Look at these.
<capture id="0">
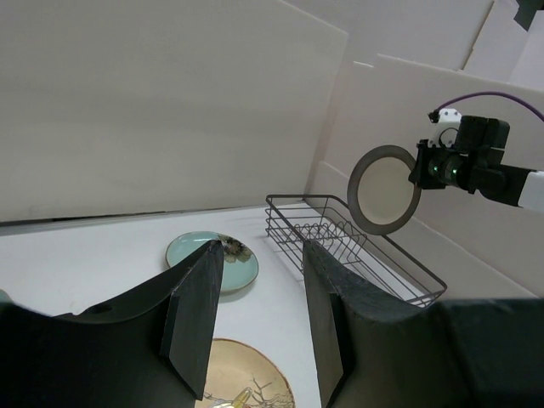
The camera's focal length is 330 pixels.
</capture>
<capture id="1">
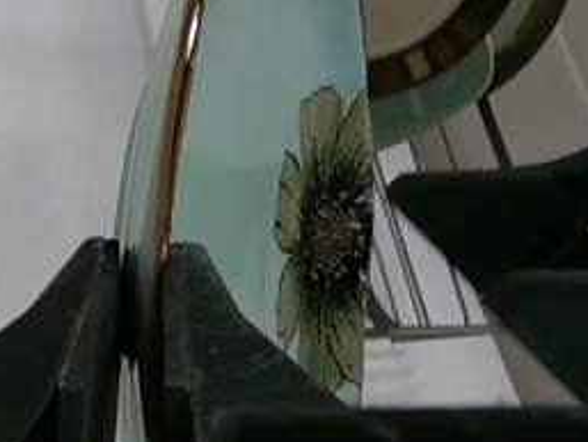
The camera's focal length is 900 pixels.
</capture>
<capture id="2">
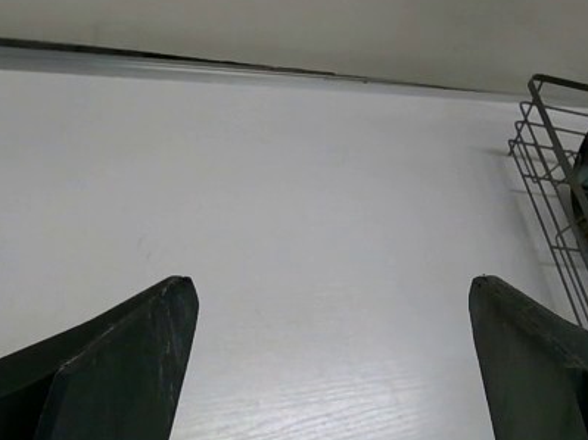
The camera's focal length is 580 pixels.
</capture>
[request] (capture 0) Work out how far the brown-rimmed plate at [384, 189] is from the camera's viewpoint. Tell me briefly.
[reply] Depth: 79.6 centimeters.
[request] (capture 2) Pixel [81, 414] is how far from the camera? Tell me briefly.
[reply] Its depth is about 9.2 centimeters.
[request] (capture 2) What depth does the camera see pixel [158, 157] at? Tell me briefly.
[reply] The depth is 58.3 centimeters.
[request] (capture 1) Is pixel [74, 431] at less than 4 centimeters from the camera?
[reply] no
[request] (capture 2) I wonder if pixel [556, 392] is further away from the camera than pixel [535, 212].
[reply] no
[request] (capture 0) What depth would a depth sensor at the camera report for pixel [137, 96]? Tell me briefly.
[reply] Pixel [137, 96] sits about 70.4 centimeters away.
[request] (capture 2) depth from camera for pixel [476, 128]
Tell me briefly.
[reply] The depth is 75.7 centimeters.
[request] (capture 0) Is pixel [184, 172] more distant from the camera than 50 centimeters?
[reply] yes
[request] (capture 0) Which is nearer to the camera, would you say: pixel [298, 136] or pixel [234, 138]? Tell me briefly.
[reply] Pretty sure it's pixel [234, 138].
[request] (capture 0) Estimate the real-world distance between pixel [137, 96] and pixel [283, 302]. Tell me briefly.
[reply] It comes to 53.2 centimeters.
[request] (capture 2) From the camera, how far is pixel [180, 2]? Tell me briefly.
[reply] It's 64.0 centimeters away.
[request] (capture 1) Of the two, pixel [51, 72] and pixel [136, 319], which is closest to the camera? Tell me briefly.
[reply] Pixel [136, 319], by the look of it.
